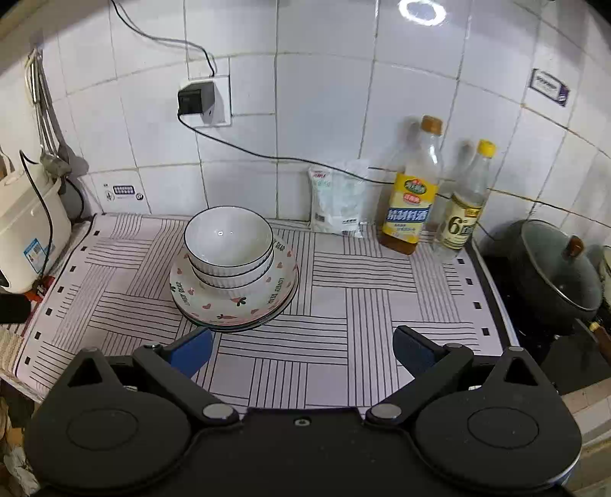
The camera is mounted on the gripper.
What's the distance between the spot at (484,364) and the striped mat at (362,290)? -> 393 mm
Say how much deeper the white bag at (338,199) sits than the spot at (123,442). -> 454 mm
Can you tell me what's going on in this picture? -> A black gripper is held in front of a kitchen counter with stacked bowls and plates, two bottles, a small packet and a dark pot against a white tiled wall.
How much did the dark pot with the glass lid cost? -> I can't tell its price from the photo.
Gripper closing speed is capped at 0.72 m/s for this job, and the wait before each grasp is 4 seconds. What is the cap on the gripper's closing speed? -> 0.72 m/s
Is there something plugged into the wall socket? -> Yes, a black plug is in the socket.
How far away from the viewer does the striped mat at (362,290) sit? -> 468 mm
